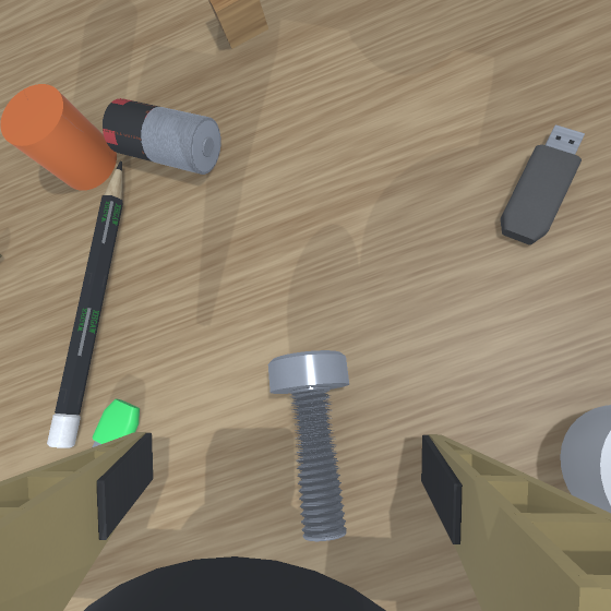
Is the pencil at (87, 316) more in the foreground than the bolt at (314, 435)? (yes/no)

No.

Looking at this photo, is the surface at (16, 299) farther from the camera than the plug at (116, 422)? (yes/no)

Yes.

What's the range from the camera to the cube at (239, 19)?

0.223 m.

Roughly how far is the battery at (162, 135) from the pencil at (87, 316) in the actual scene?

0.089 m.

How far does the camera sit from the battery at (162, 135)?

0.199 m.

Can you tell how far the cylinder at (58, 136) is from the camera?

0.196 m.

